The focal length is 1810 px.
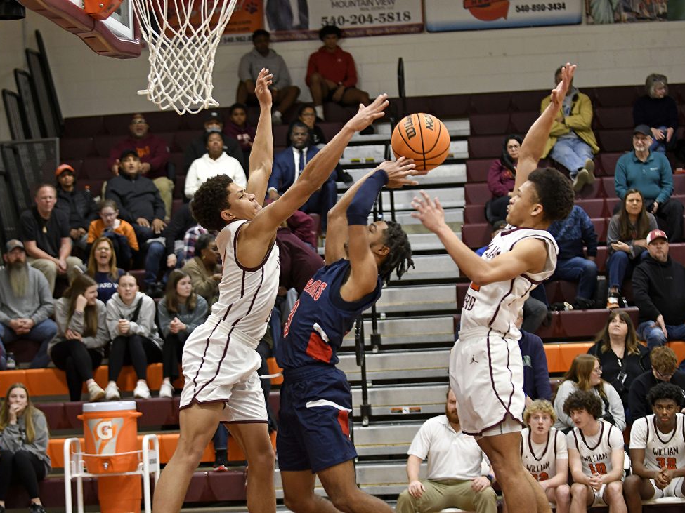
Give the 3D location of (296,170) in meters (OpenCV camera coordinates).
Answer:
(-0.47, -0.88, 18.44)

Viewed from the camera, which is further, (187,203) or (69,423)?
(187,203)

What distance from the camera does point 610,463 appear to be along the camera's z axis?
528 inches

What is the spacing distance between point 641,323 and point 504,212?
2196 mm

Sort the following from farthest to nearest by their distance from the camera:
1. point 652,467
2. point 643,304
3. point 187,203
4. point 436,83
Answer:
point 436,83
point 187,203
point 643,304
point 652,467

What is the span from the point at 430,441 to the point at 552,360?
269cm

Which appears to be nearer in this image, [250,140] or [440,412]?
[440,412]

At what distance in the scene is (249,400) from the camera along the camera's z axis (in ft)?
29.7

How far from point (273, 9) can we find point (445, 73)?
238 centimetres

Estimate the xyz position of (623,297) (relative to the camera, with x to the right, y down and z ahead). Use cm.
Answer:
(261, 38, 1679)

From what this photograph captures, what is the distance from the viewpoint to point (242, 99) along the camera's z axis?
21950mm

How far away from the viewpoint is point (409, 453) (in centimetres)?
1349

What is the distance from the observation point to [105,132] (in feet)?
76.7

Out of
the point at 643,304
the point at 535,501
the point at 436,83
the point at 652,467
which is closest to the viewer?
the point at 535,501

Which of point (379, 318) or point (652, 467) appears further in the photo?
point (379, 318)

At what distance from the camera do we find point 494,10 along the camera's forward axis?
23207mm

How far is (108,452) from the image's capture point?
13.8 metres

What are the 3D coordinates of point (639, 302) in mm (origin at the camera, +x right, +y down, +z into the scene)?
(2622, 403, 15978)

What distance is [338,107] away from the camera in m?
22.3

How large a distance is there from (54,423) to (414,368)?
3.20 meters

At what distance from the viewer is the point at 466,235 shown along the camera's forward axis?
18.3 meters

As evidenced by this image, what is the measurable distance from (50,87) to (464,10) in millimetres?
5420

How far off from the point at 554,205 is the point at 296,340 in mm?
1398
